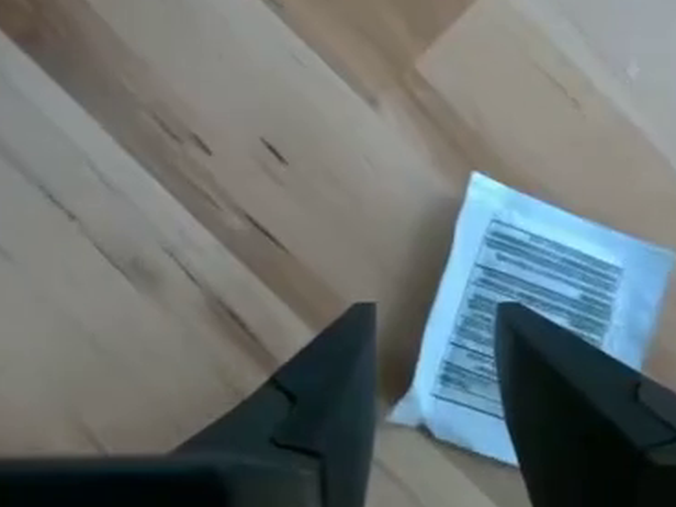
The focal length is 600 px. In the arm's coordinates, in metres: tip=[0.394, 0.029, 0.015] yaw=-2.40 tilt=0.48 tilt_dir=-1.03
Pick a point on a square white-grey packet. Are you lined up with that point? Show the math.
Square white-grey packet: at (537, 258)
Going straight down, the gripper lands at: (425, 317)
Error right in the image ~ 0.026 m
Error up in the image ~ 0.013 m
Image right, in the arm's axes = (cos(yaw), sin(yaw)) = (cos(-2.40), sin(-2.40)) = (-0.737, -0.675)
Image up, in the arm's axes = (-sin(yaw), cos(yaw)) = (0.675, -0.737)
Move = error right * image right + error up * image up = 0.026 * (-0.737, -0.675) + 0.013 * (0.675, -0.737) = (-0.010, -0.027) m
New position = tip + move = (0.394, 0.029) + (-0.010, -0.027) = (0.384, 0.002) m
Length of the move = sqrt((-0.010)**2 + (-0.027)**2) = 0.029 m
Lined up (within 0.02 m)? 0.029 >= 0.02, so no
